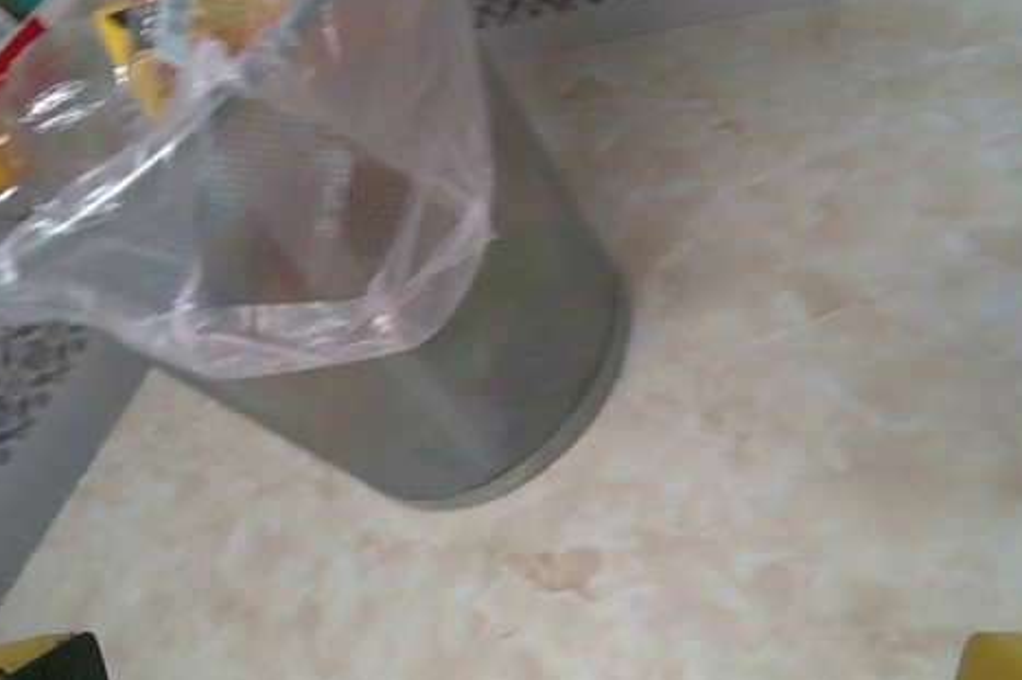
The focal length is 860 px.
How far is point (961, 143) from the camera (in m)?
0.47
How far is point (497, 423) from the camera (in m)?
0.45
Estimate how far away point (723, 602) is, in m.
0.40
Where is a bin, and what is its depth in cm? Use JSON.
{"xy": [484, 346], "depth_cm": 42.1}
